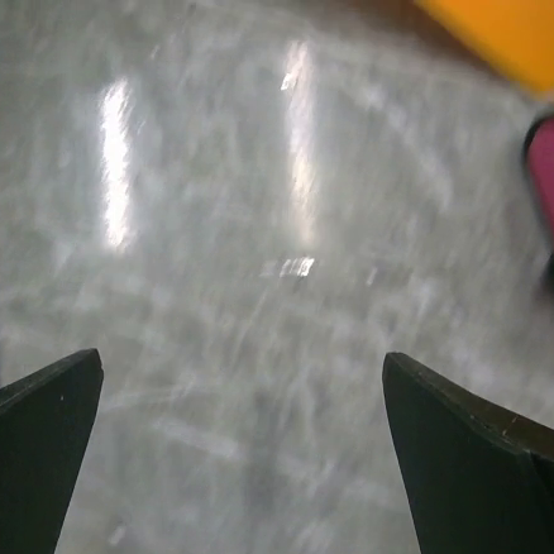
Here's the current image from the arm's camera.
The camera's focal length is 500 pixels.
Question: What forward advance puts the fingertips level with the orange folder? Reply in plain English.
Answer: Looks like 26.5 centimetres.

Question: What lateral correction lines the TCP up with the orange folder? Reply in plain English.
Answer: I'd say 19.4 centimetres to the right.

